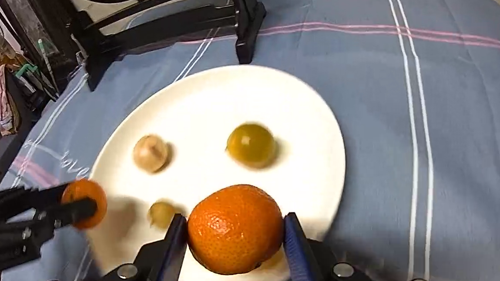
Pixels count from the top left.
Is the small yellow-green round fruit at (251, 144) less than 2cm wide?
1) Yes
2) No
2
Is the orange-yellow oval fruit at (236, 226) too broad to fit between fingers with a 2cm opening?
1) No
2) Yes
2
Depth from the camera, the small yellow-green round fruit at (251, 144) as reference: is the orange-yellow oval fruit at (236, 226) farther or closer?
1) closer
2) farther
1
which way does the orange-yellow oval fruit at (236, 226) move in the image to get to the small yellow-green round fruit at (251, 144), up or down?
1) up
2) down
1
